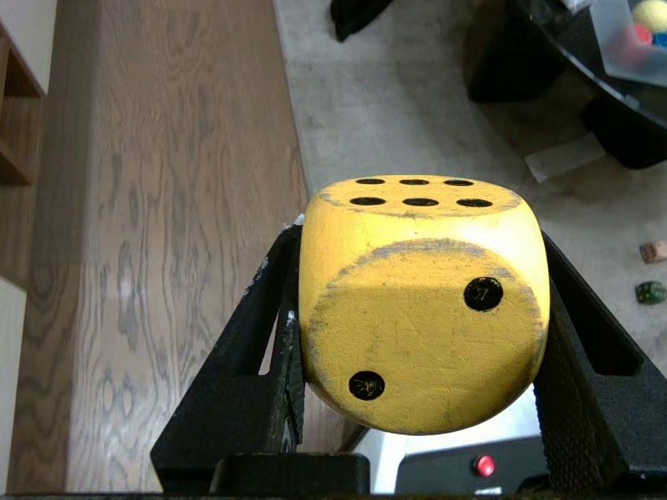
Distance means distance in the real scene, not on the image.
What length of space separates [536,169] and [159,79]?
92.3 centimetres

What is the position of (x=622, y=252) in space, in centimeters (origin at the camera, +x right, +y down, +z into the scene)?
(73.5, 0.7, 109.6)

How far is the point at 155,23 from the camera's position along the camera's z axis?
108.8 cm

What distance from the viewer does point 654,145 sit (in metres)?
1.087

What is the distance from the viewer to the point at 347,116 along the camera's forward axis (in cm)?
109.1

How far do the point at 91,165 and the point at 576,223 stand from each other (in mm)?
1103

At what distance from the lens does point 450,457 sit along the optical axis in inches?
24.45

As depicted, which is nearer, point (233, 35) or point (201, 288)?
point (201, 288)

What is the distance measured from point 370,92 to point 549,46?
1.592 feet

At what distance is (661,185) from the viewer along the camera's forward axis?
3.949 feet

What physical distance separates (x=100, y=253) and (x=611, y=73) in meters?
0.949

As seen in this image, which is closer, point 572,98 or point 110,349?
point 110,349

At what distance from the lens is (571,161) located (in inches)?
45.96

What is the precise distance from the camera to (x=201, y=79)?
1.056 metres

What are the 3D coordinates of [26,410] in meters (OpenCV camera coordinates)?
(-0.496, 0.262, 0.774)

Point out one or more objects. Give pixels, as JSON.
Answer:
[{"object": "yellow die", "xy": [422, 303]}]

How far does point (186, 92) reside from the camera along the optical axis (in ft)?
3.404
